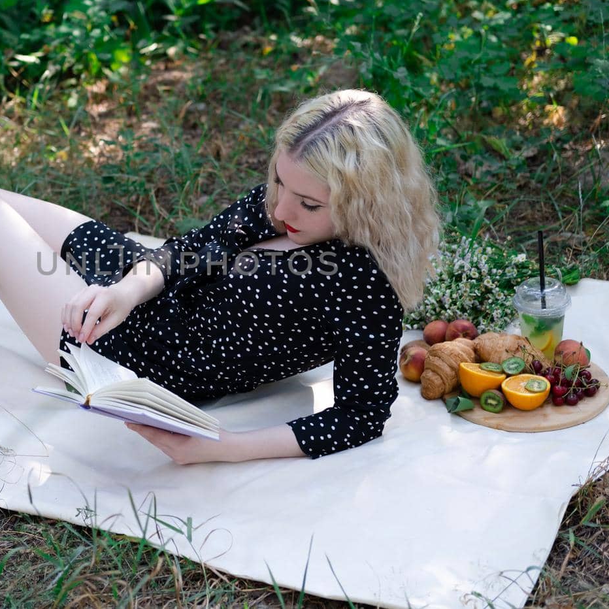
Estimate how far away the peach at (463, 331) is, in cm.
299.2
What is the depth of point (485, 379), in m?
2.734
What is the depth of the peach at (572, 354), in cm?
280.7
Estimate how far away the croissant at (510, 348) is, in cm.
277.1
